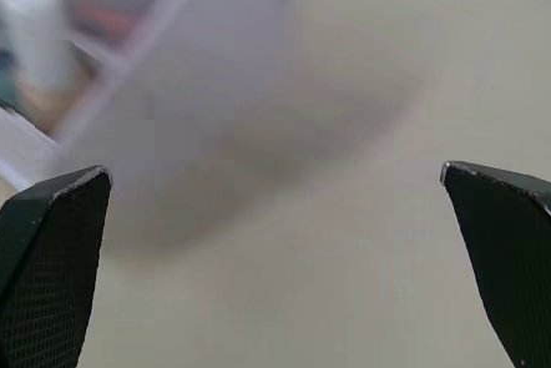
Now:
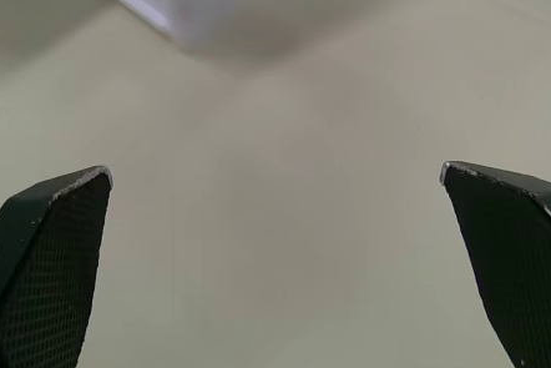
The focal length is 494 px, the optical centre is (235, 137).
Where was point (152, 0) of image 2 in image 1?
hidden
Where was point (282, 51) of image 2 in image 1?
[181, 244]
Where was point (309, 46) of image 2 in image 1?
[210, 237]
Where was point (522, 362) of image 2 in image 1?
on the gripper
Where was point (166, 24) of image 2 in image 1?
hidden
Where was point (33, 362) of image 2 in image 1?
on the gripper
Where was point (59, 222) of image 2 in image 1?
on the gripper
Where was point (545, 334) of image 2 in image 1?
on the gripper
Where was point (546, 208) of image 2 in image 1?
on the gripper
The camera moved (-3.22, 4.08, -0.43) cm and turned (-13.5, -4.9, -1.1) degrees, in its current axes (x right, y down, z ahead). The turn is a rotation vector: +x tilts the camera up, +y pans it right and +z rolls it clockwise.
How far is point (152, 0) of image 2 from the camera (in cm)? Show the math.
In image 1: hidden, so can't triangulate
Depth ≈ 26.8 cm
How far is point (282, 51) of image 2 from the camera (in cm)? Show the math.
In image 1: (181, 244)
Lens distortion: small
With the camera's turn undone = (181, 244) rotated by (13.5, 4.9, 1.1) degrees = (223, 125)
Parallax in y = 125 − 51 = 74 px
Pixels from centre = 125 − 137 = -12 px
Depth = (focal length × move down − pixels from centre × move ahead) / parallax = (494 × 4.08 − (-12) × (-0.43)) / 74 = (2015.52 − 5.16) / 74 = 2010.36 / 74 = 27.2 cm
